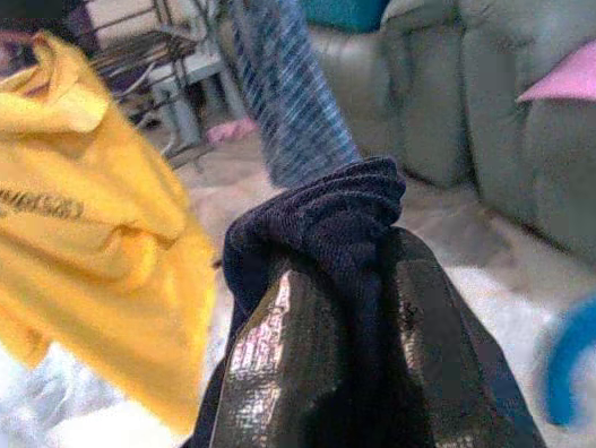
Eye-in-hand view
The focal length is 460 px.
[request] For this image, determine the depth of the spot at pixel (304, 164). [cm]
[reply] 75.2 cm
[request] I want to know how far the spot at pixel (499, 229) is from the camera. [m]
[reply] 1.099 m
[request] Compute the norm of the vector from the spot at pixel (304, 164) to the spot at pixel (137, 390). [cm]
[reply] 41.2 cm
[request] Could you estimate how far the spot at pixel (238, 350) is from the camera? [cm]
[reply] 6.3 cm
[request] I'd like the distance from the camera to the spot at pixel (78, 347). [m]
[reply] 0.538 m
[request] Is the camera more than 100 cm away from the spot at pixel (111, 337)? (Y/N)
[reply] N
